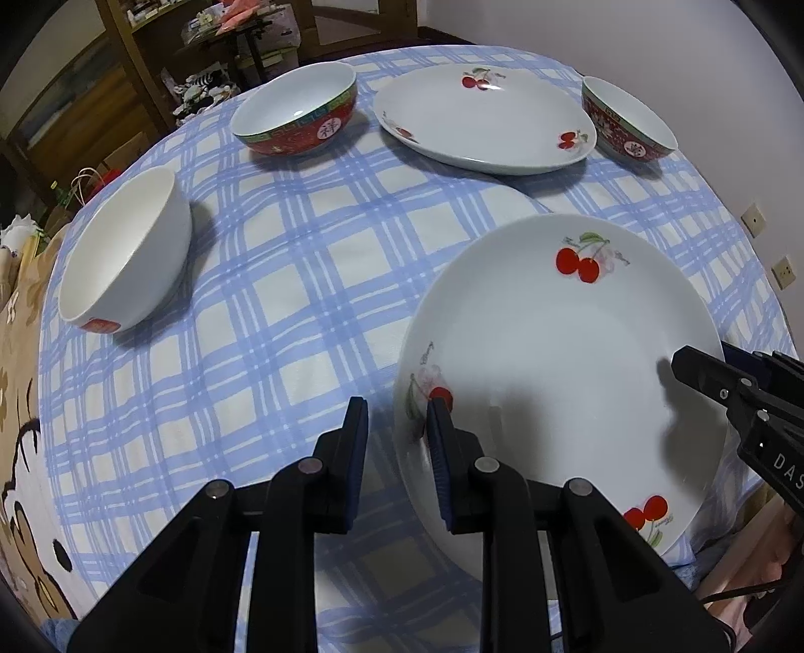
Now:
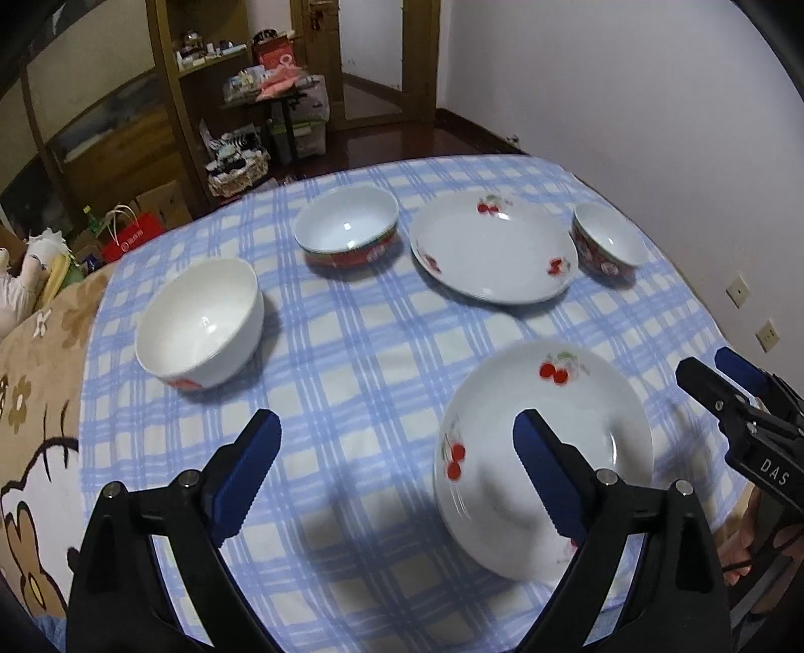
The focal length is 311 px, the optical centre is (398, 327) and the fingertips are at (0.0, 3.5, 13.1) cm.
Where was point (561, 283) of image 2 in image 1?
[578, 154]
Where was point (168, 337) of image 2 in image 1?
[92, 280]
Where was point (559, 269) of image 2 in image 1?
[572, 142]
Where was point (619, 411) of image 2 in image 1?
[671, 316]
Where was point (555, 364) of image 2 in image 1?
[578, 252]
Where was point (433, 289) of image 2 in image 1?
[408, 163]
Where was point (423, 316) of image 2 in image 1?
[394, 193]
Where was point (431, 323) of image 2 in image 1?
[404, 199]
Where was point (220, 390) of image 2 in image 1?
[151, 327]
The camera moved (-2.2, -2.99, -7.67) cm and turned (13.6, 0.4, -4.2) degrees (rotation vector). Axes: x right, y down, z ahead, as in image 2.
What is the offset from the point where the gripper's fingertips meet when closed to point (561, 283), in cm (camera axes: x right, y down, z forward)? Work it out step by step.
In image 1: (578, 154)
Lens distortion: too large to triangulate
Depth by eye ≈ 27.5 cm
Right of the camera ≈ 16.2 cm
Down from the camera ≈ -4.3 cm
From the fingertips = (right, down, depth) - fingertips = (16.2, -4.3, 27.5) - (0.0, 3.5, 13.1) = (16.2, -7.8, 14.4) cm
If I closed now, would that point be between the fingertips? no
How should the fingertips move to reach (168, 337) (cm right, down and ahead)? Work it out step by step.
In image 1: (92, 280)
Lens distortion: too large to triangulate
Depth by eye ≈ 24.5 cm
Right of the camera ≈ -22.7 cm
Down from the camera ≈ 1.0 cm
From the fingertips = (right, down, depth) - fingertips = (-22.7, 1.0, 24.5) - (0.0, 3.5, 13.1) = (-22.7, -2.5, 11.4) cm
If I closed now, would that point be between the fingertips? no
